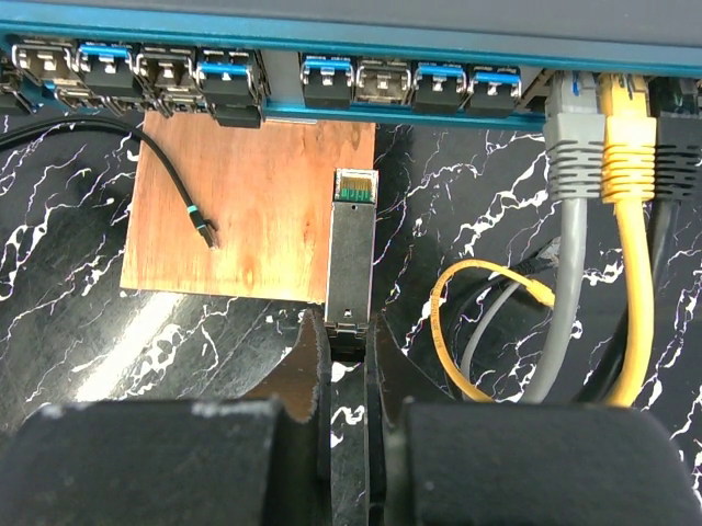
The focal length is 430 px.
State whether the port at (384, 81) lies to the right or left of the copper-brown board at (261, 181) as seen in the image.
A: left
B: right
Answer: B
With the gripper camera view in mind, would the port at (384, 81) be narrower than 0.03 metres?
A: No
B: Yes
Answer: B
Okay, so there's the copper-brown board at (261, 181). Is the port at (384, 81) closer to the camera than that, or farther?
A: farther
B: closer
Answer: B
